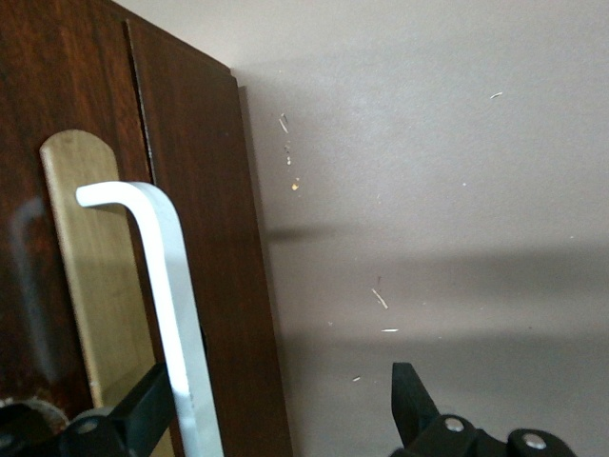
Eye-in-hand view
<question>Gripper needs to go left or right to reach the white handle?</question>
<answer>left</answer>
<question>please estimate depth for the white handle</question>
<answer>about 12 centimeters</answer>
